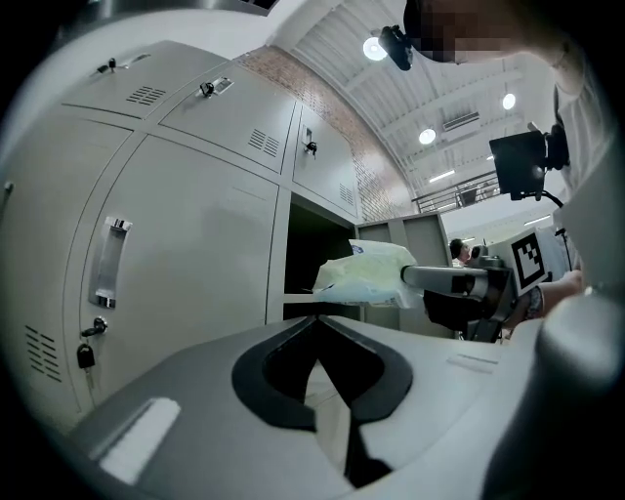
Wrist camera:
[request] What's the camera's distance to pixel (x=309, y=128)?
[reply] Around 41.3 cm.
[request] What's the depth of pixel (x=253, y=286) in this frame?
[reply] Estimated at 21.0 cm.
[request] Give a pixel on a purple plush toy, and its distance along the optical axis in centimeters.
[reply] I can't spot any purple plush toy.
